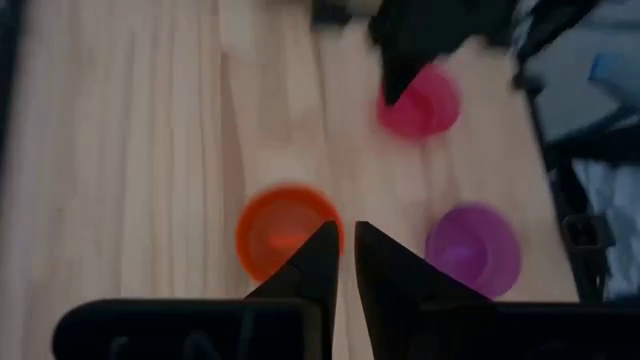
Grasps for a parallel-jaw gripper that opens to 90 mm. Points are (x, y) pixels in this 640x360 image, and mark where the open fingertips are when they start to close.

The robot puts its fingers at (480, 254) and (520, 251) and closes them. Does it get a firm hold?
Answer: Yes

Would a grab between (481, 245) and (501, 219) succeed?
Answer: Yes

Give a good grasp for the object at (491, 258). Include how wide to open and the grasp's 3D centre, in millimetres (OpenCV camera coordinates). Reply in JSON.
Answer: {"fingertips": [[479, 262], [508, 296]], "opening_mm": 55, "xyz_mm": [222, 124, 416]}

